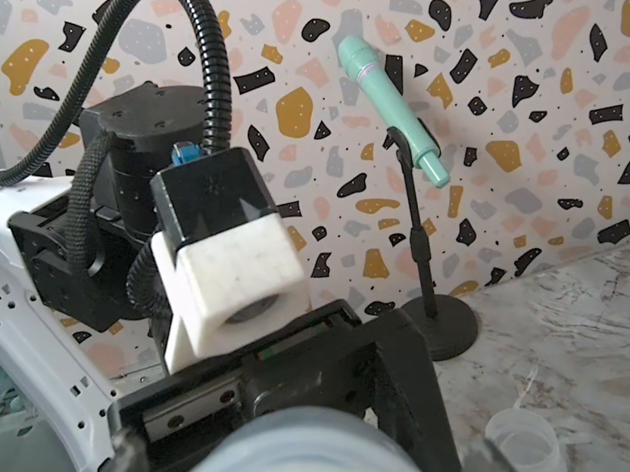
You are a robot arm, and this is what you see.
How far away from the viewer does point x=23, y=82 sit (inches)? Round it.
25 in.
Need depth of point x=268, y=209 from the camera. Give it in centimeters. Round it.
14 cm.
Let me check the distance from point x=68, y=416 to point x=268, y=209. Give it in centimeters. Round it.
39 cm.
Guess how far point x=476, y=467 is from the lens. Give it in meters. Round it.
0.09 m.
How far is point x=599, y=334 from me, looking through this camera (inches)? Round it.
26 in.
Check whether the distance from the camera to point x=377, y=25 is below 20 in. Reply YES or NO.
NO.
